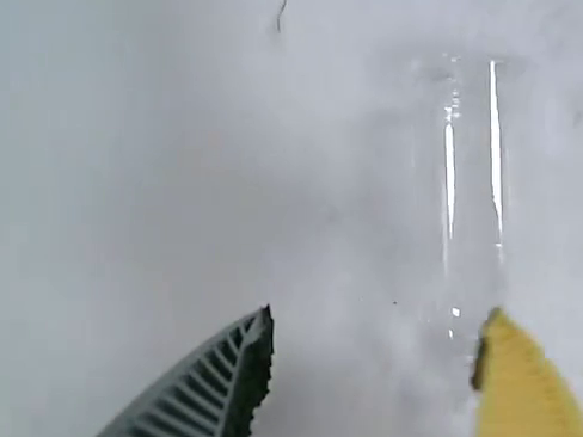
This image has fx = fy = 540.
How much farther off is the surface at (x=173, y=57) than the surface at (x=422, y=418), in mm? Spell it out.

fifty-nine millimetres

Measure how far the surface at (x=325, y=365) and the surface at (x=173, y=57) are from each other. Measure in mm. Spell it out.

one hundred fifty-one millimetres

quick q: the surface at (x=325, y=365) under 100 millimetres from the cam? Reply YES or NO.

NO

